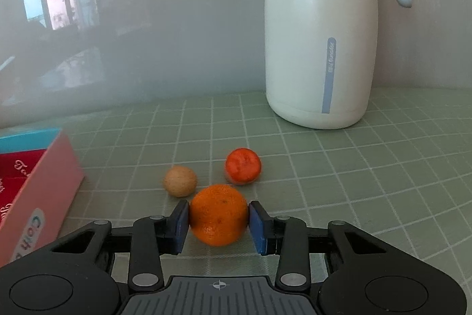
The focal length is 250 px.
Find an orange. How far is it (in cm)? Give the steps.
Location: (218, 210)
Endpoints: (218, 184), (218, 246)
Size in the image = 246 - 184 = 62 px
Actual size: about 3.6 cm
Depth = focal length * actual size / size in the image = 250 * 3.6 / 62 = 14.5 cm
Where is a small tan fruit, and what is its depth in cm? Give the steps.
Location: (181, 180)
Endpoints: (165, 175), (195, 188)
Size in the image = sqrt((195 - 165)^2 + (188 - 175)^2) = 33 px
Actual size: about 2.6 cm
Depth = focal length * actual size / size in the image = 250 * 2.6 / 33 = 19.7 cm
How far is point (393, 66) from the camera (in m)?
0.331
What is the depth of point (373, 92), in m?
0.323
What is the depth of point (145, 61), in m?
0.348
